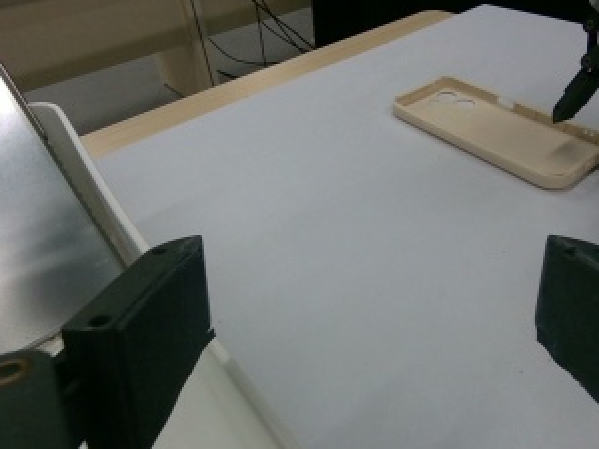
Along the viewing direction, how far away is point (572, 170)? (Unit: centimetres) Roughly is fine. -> 29 cm.
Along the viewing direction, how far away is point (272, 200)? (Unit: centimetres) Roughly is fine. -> 31 cm.
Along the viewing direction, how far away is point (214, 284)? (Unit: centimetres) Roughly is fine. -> 26 cm.
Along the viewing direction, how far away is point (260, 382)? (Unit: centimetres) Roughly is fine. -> 21 cm.
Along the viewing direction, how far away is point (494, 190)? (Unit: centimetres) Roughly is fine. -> 29 cm.
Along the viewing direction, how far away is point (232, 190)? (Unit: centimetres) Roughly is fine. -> 33 cm.
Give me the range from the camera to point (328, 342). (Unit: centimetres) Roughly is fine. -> 22 cm.
